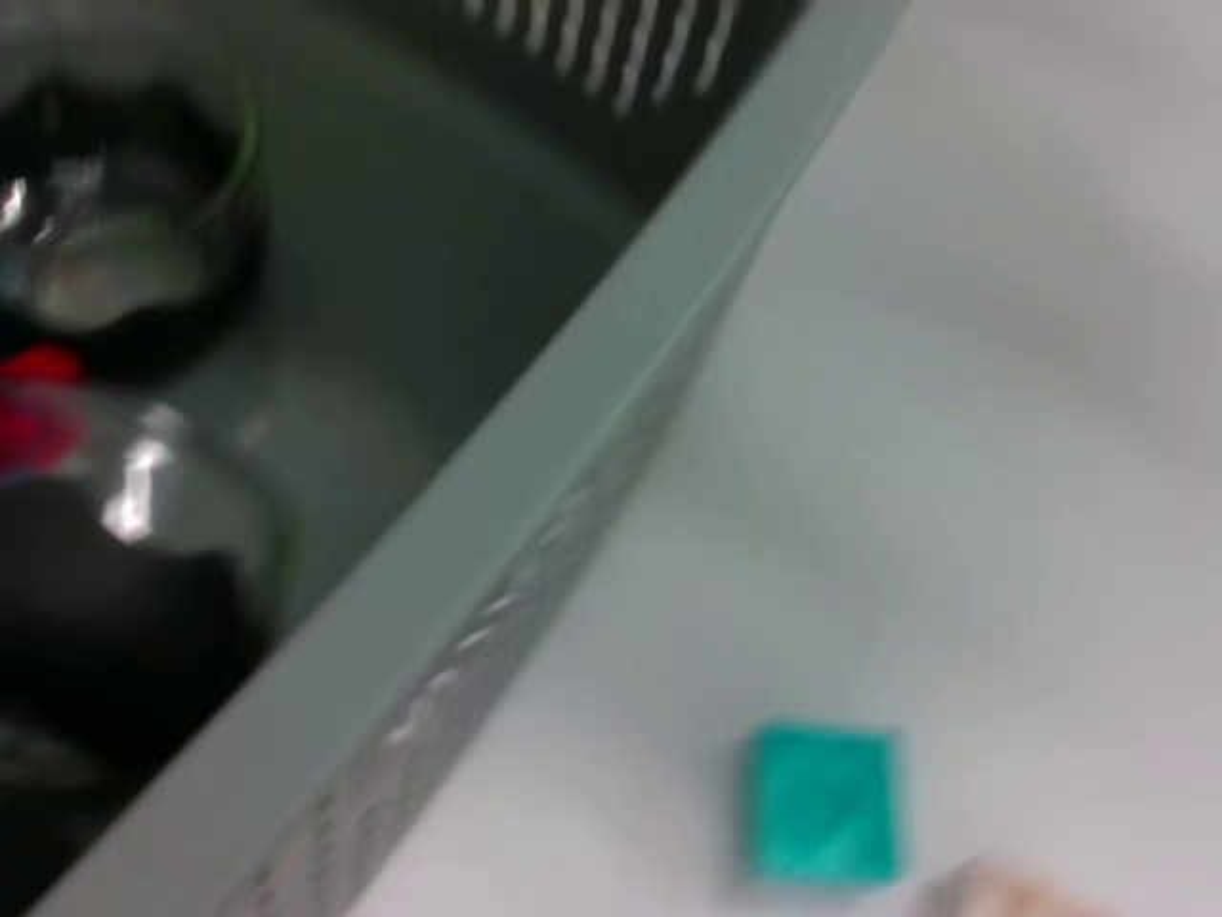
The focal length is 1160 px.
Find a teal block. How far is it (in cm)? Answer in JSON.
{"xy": [823, 801], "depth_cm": 25.4}
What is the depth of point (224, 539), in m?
0.201
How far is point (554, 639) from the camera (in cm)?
26.8
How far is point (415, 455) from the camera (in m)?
0.282
